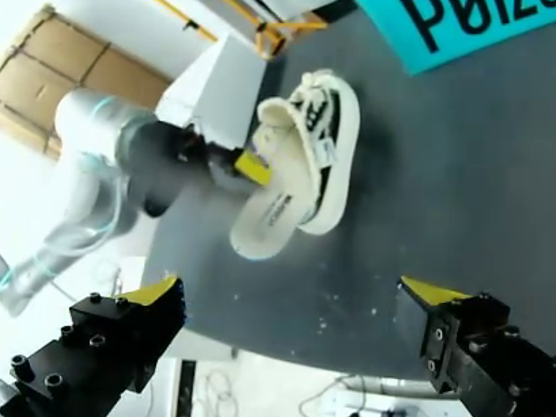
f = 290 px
> How much distance lies between the shoe at (297, 166) and the spot at (412, 69), point to point, in cm? Answer in JSON.
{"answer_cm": 22.1}
> Find the real distance, not the image one, between the spot at (454, 143) and the spot at (74, 41). (Unit: cm) Answer in JSON.
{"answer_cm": 195.8}
> Give an estimate of the distance between the spot at (63, 170) and the spot at (67, 45). (Unit: cm) Answer in JSON.
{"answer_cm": 155.7}
